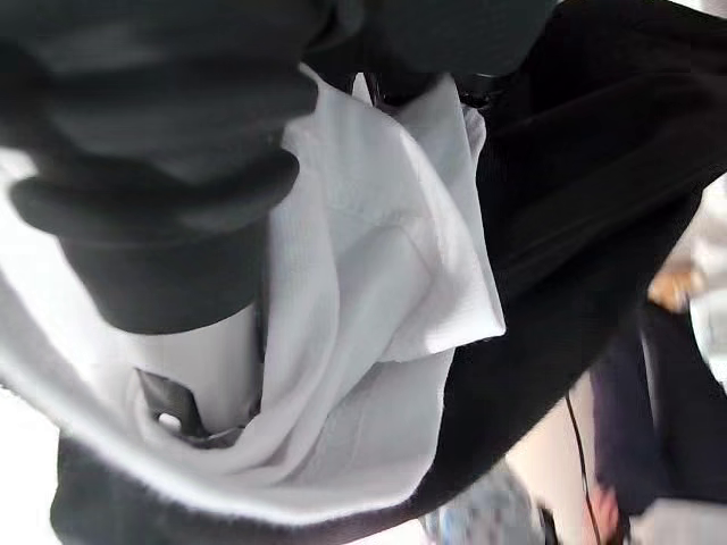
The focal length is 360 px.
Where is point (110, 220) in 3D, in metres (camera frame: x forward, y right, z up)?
(0.059, -0.039, 0.011)

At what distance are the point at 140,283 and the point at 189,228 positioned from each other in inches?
0.64

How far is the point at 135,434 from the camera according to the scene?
7.9 cm

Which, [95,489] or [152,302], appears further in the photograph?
[95,489]

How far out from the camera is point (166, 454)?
0.078m

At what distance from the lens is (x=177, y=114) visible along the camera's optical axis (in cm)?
5.3

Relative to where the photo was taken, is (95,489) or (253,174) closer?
(253,174)

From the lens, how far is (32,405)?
77 millimetres

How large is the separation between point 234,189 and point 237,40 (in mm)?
22

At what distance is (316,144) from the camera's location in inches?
3.37

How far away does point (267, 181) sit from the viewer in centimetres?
6.7

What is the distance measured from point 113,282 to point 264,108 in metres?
0.043

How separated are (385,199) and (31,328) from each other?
0.088 metres

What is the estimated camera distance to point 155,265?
0.067m

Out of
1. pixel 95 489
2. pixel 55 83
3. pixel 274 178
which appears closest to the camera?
pixel 55 83

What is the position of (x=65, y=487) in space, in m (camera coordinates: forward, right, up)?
(0.114, -0.089, -0.063)

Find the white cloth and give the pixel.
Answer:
(364, 295)

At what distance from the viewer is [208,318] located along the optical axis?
0.076 m
